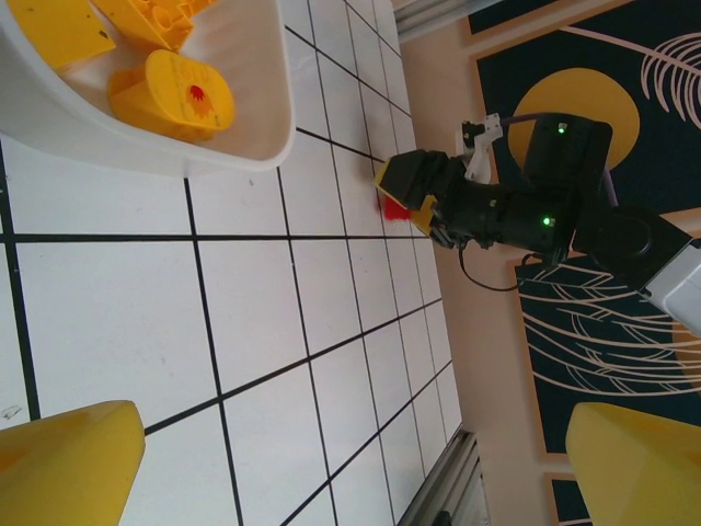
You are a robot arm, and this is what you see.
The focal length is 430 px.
How far are the tips of the gripper jaws from the white tray at (59,115) (centimetres)? Leave out the unit.
Answer: 15.2
